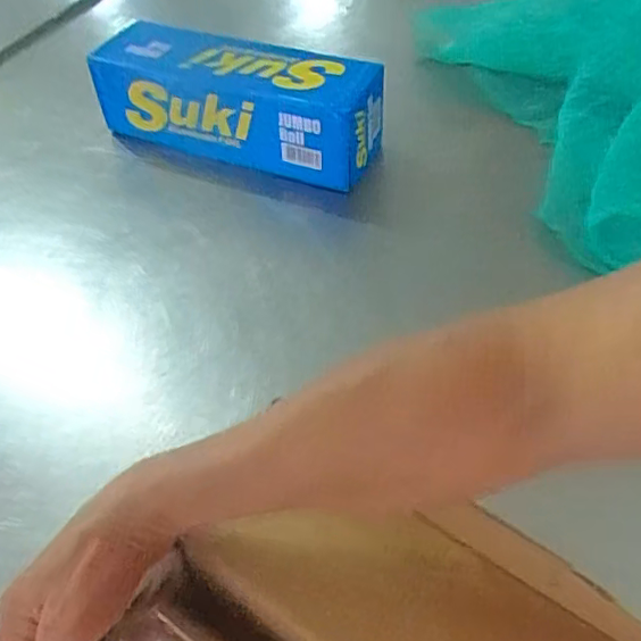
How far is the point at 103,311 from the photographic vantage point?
686 millimetres

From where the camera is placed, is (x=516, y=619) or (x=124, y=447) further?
(x=124, y=447)

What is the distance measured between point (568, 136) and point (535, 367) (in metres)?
0.630

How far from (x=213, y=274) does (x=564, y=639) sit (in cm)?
47.5

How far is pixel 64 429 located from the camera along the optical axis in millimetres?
592

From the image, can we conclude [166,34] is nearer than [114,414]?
No

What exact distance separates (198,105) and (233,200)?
11.6 cm

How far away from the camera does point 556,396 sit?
0.907ft

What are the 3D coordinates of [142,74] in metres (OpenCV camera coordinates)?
(-0.208, -0.287, 0.767)

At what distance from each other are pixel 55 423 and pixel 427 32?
68.2 cm

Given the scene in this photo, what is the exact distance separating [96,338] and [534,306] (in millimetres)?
495

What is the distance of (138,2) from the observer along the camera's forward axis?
5.001 ft

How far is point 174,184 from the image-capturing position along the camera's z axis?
2.604 feet

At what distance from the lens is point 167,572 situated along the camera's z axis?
0.416 metres

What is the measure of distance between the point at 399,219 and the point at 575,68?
0.433 meters

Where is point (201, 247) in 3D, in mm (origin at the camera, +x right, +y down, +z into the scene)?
(-132, -82, 732)

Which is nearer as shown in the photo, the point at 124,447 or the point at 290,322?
the point at 124,447

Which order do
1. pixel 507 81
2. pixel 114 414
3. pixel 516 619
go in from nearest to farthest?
pixel 516 619
pixel 114 414
pixel 507 81

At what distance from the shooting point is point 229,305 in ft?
2.209

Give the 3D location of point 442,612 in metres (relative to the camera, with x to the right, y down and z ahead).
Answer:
(0.071, 0.169, 0.380)

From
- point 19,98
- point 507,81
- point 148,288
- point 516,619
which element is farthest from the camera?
point 507,81

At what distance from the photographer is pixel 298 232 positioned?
731mm

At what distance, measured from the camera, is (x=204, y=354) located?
24.95 inches
